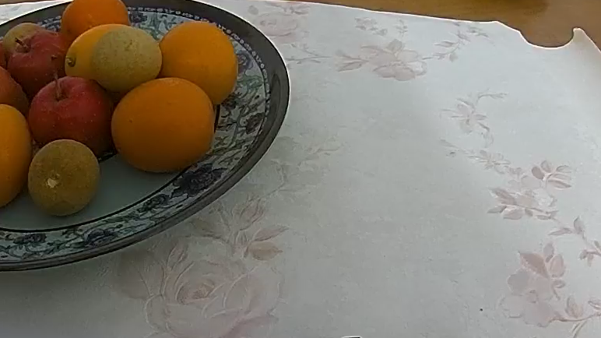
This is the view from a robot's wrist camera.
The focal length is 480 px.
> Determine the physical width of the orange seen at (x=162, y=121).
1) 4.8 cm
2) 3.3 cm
2
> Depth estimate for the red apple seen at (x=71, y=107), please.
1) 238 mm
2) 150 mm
2
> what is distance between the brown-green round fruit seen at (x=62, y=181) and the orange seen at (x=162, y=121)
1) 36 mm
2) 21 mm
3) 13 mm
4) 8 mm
1
